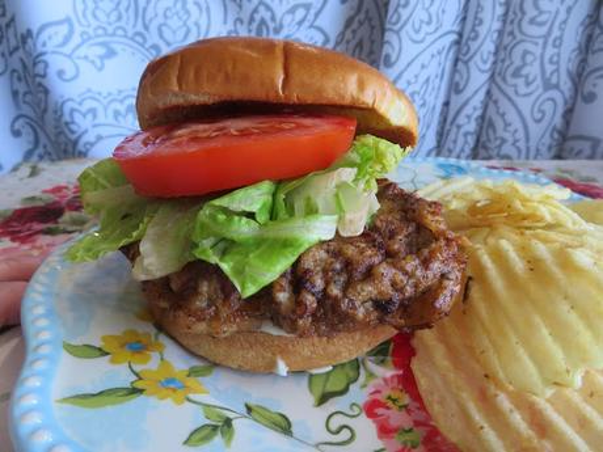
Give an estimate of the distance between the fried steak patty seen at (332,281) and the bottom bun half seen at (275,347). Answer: 3.6 cm
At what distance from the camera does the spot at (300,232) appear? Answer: 34.6 cm
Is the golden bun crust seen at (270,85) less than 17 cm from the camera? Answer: no
